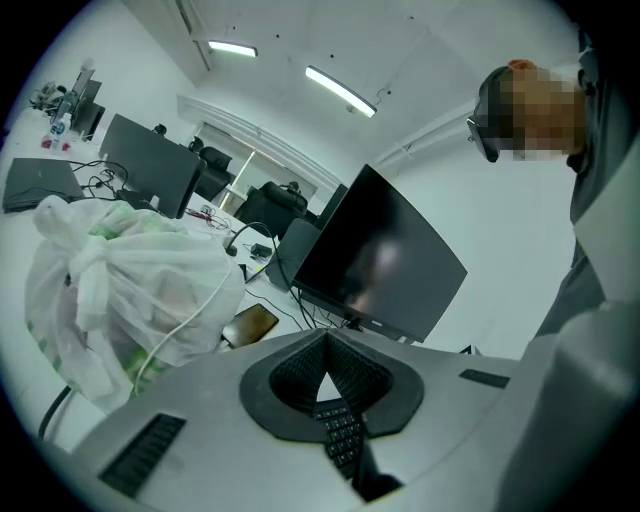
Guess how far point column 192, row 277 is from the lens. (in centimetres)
14.7 cm
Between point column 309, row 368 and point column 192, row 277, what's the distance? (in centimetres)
16.6 cm
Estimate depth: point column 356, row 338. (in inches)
3.6 in
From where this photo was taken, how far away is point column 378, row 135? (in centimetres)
223.6 cm
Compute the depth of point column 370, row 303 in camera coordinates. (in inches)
16.7 in
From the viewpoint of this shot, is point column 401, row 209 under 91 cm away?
yes
